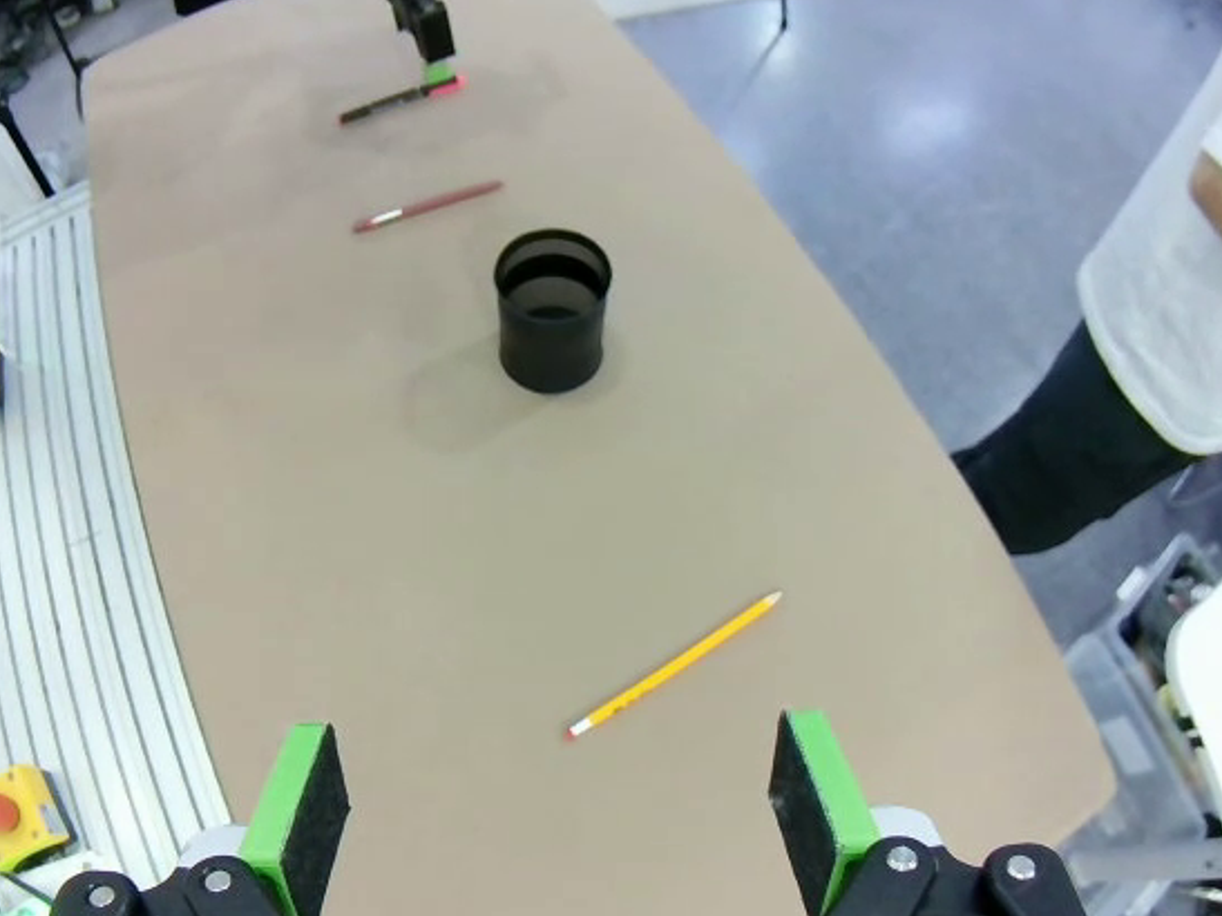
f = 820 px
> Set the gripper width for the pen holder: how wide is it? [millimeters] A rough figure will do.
about 72 mm
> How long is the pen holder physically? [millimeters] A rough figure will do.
about 121 mm
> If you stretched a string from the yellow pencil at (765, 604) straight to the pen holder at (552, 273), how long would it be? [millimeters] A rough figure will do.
about 289 mm
